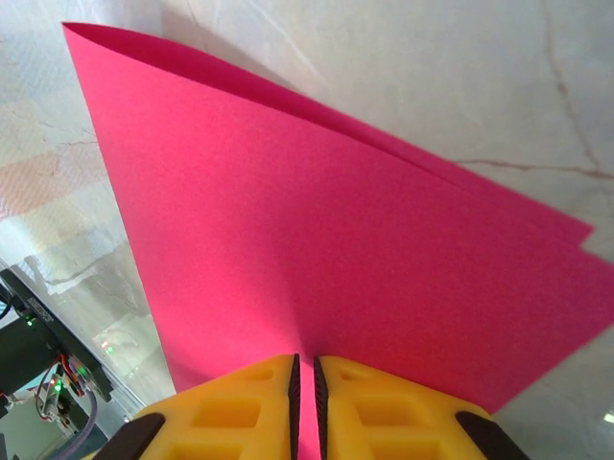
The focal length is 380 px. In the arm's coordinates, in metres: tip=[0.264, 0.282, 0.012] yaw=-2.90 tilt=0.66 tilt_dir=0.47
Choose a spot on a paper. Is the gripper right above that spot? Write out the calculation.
Paper: at (317, 220)
Spot straight below the gripper: (312, 368)
Offset right in the picture ≈ 0.002 m
Offset up in the picture ≈ 0.045 m
Picture right, in the arm's axes = (cos(yaw), sin(yaw)) = (cos(-2.90), sin(-2.90)) = (-0.971, -0.239)
Picture up, in the arm's axes = (-sin(yaw), cos(yaw)) = (0.239, -0.971)
Move = offset right × picture right + offset up × picture up = 0.002 × (-0.971, -0.239) + 0.045 × (0.239, -0.971) = (0.009, -0.044) m
Goal = tip + move = (0.264, 0.282) + (0.009, -0.044) = (0.273, 0.238) m
Distance to move = √(0.009² + (-0.044)²) = 0.045 m
Lined up (within 0.02 m)? 0.045 ≥ 0.02, so no
